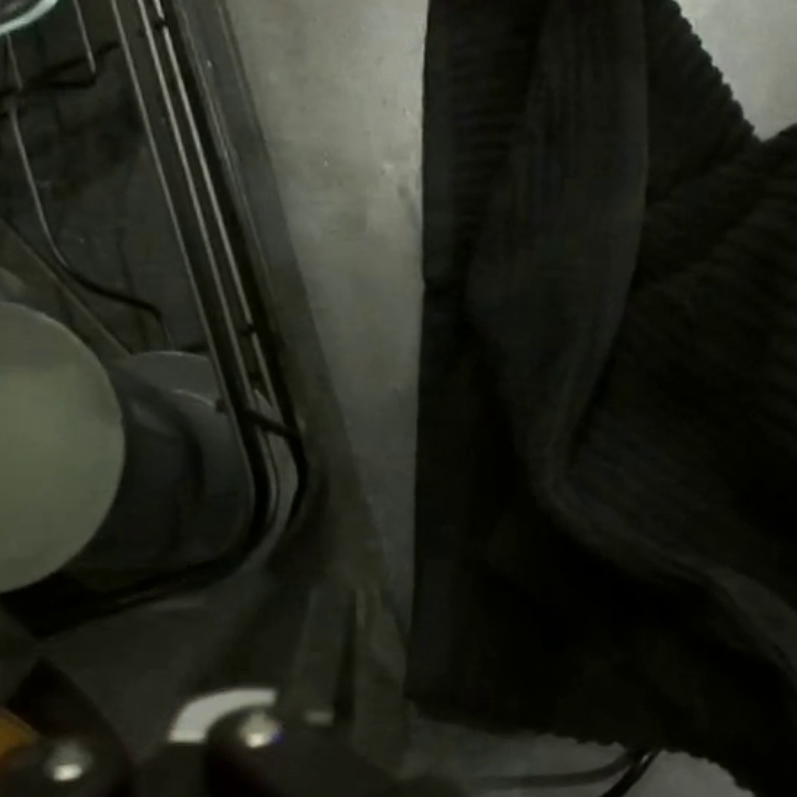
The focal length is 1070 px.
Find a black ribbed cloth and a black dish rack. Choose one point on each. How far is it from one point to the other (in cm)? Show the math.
Black ribbed cloth: pixel (691, 569), depth ≈ 25.4 cm
Black dish rack: pixel (38, 157), depth ≈ 37.7 cm
Gap in the image plane ≈ 24.6 cm
Depth gap = 37.7 - 25.4 = 12.3 cm
Total distance = sqrt(gap in the image plane^2 + depth gap^2) = sqrt(24.6^2 + 12.3^2) = 27.5 cm
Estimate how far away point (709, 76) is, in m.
0.355
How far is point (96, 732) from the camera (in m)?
0.412
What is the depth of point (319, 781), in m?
0.106
